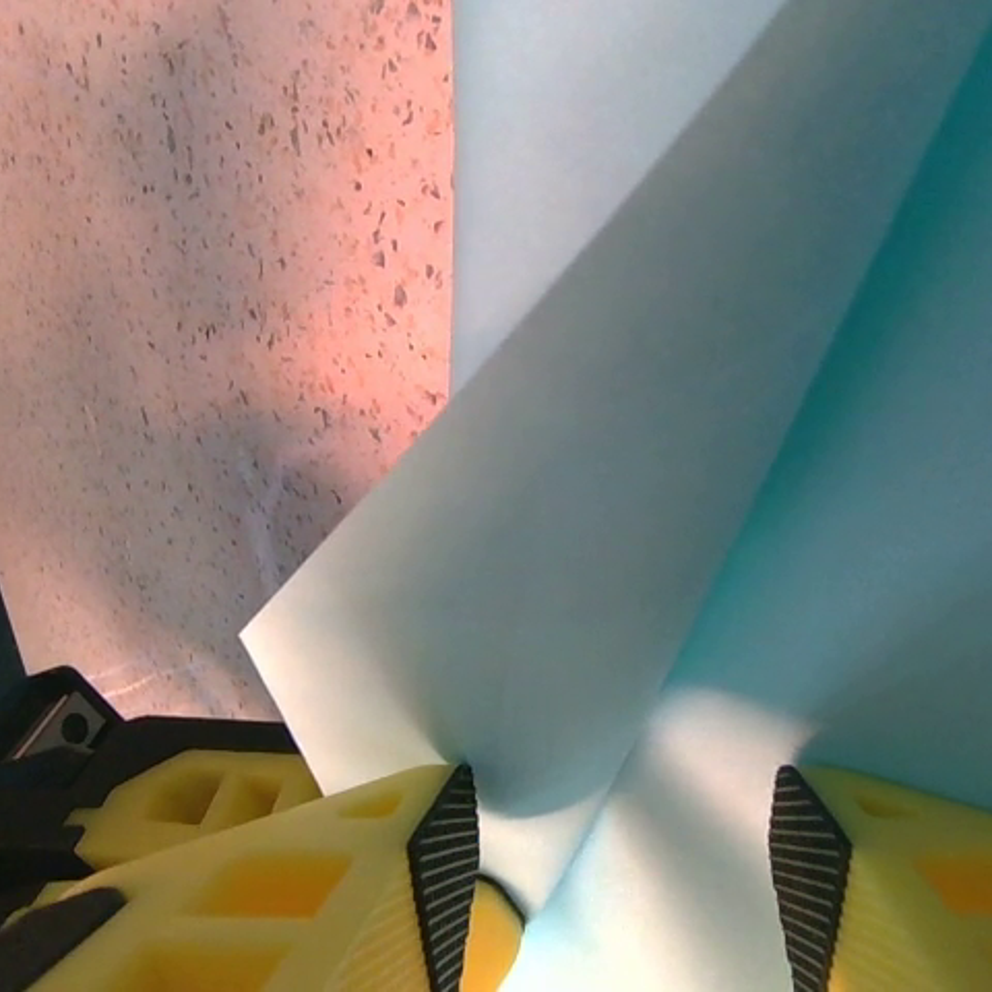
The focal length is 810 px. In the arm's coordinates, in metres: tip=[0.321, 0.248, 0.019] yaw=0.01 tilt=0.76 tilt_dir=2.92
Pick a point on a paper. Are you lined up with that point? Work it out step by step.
Paper: at (494, 614)
Where the gripper would land, going straight down: (697, 754)
Offset right in the image: about -0.015 m
Offset up in the image: about 0.021 m
Image right, in the arm's axes = (cos(yaw), sin(yaw)) = (cos(0.01), sin(0.01)) = (1.000, 0.010)
Image up, in the arm's axes = (-sin(yaw), cos(yaw)) = (-0.010, 1.000)
Move = offset right * image right + offset up * image up = -0.015 * (1.000, 0.010) + 0.021 * (-0.010, 1.000) = (-0.015, 0.021) m
New position = tip + move = (0.321, 0.248) + (-0.015, 0.021) = (0.306, 0.269) m
Length of the move = sqrt((-0.015)^2 + 0.021^2) = 0.026 m
Lined up (within 0.02 m)? 0.026 >= 0.02, so no
